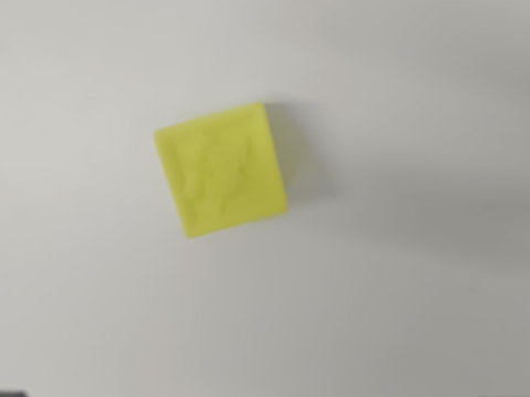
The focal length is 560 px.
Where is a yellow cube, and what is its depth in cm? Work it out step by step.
Location: (218, 158)
Edges: (208, 117), (237, 224)
Size in the image = sqrt((237 - 208)**2 + (224 - 117)**2) = 111 px
Physical size ~ 5.3 cm
Depth = focal length * physical size / size in the image = 560 * 5.3 / 111 = 26.7 cm
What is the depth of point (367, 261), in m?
0.33
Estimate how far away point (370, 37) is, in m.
0.30
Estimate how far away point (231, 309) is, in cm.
34.4
